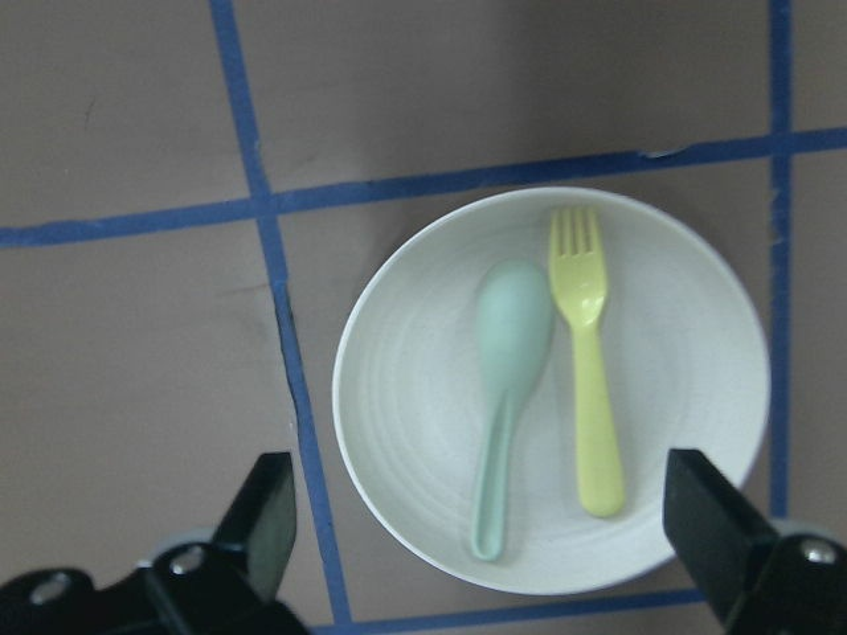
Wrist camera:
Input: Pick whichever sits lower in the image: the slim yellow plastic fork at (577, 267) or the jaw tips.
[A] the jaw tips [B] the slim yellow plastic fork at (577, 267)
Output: A
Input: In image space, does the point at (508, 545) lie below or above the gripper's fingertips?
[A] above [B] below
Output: B
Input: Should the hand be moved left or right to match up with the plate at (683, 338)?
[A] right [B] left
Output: A
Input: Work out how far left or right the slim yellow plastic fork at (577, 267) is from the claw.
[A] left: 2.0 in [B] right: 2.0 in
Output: B
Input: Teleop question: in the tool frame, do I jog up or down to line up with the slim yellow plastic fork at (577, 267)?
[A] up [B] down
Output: A
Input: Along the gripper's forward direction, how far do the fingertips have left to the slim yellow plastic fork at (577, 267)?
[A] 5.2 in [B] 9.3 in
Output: A
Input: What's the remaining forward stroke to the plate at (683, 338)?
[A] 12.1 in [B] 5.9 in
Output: B
